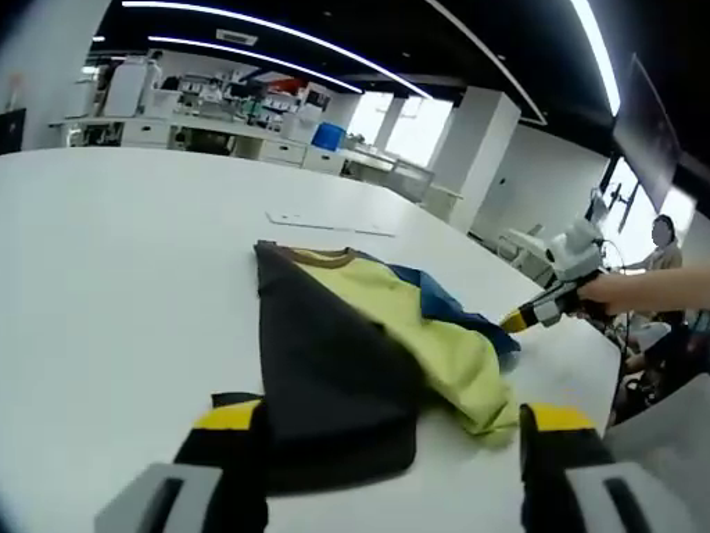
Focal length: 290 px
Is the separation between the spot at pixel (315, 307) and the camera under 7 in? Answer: No.
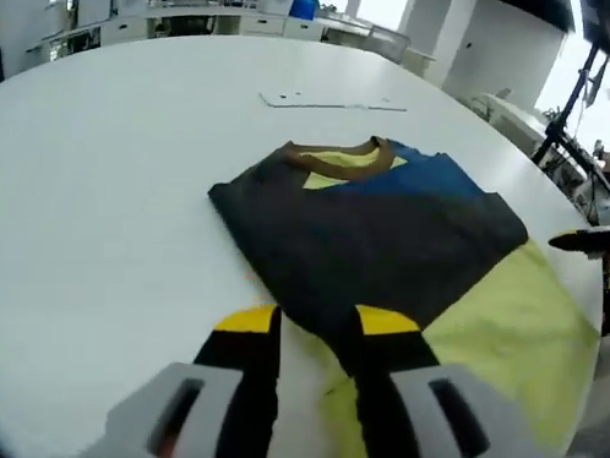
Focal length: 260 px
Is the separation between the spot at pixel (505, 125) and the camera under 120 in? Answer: Yes.
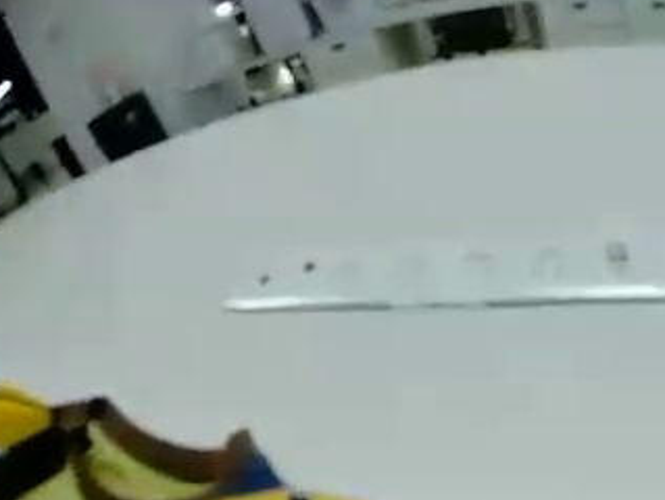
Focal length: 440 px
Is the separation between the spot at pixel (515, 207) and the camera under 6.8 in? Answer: No.
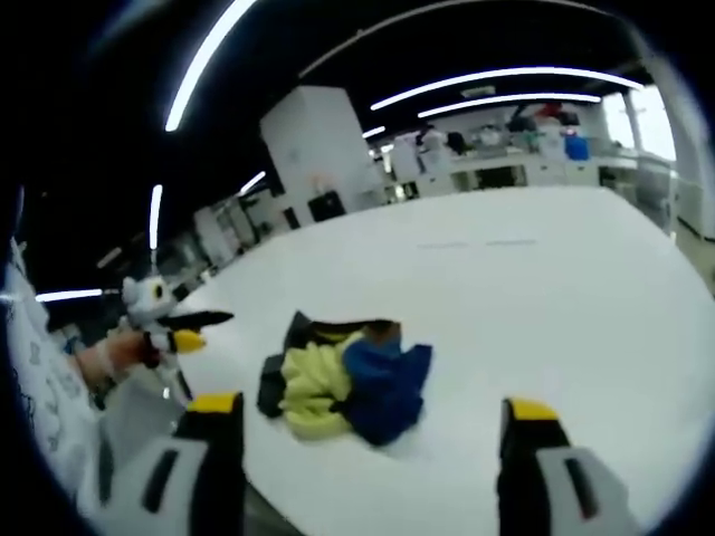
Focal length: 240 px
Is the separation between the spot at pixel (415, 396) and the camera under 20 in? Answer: Yes.
